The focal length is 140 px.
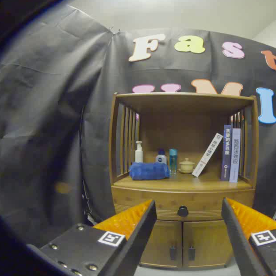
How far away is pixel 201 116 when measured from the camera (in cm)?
76.5

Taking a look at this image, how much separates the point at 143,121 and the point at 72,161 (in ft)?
1.698

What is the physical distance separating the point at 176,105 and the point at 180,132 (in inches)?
8.82

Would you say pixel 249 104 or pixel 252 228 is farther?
pixel 249 104

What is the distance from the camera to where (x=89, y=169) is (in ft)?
2.876

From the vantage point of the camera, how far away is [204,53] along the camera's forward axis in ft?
2.720

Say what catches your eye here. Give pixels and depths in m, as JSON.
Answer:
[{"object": "shut drawer", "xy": [183, 201], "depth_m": 0.429}]

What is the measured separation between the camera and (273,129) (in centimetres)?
66.2

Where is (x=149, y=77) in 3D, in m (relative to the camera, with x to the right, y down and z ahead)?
(0.044, -0.470, 0.920)

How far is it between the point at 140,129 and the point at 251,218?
31.73 inches

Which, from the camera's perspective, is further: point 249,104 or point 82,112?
point 82,112

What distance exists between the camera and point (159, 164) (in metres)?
0.630

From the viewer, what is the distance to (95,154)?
894mm

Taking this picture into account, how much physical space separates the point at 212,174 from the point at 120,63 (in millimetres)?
1050

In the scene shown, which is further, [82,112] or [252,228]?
[82,112]

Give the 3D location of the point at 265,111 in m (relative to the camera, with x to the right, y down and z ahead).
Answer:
(0.831, -0.236, 0.683)

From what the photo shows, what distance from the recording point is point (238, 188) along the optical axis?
38.2 cm

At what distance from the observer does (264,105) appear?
687 millimetres
